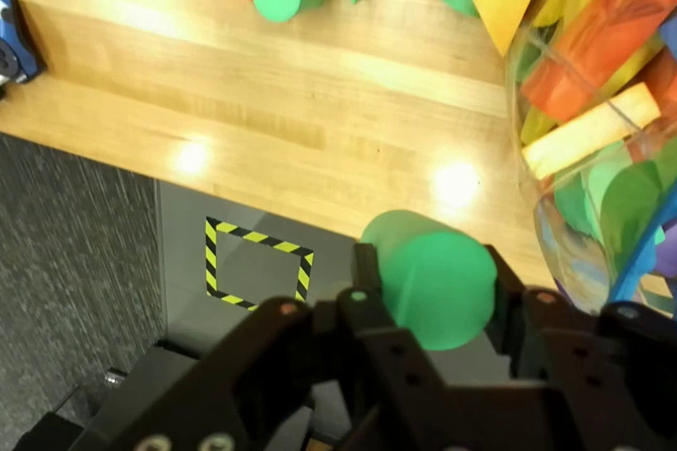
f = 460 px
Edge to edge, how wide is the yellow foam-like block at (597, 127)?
23 mm

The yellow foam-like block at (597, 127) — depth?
266 mm

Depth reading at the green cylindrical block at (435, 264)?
146 mm

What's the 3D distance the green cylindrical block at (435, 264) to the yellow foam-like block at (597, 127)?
181 mm

